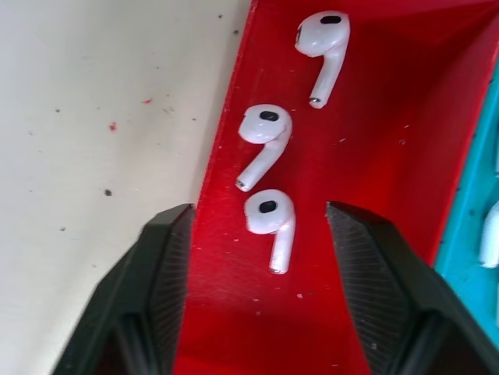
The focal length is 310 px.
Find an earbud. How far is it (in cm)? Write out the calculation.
Pixel: (267, 124)
Opposite edges: (242, 189), (274, 105)
Span in pixels = sqrt((274 - 242)^2 + (189 - 105)^2) = 90 px
True span: about 3.8 cm
Distance = focal length * true span / span in pixels = 310 * 3.8 / 90 = 13.1 cm
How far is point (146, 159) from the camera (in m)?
0.137
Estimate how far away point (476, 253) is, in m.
0.131
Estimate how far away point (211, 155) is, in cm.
13.7
